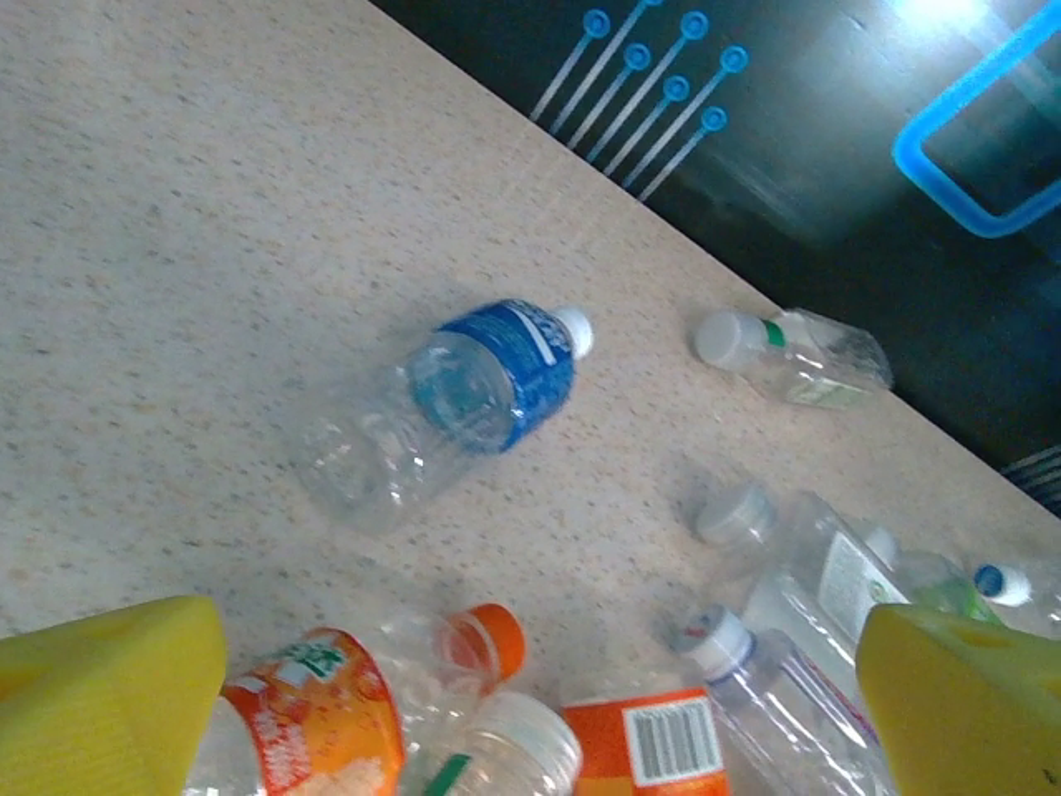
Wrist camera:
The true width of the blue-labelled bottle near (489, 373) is 5 centimetres.
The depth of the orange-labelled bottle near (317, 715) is 17 centimetres.
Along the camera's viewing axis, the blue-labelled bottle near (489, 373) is 26 centimetres out.
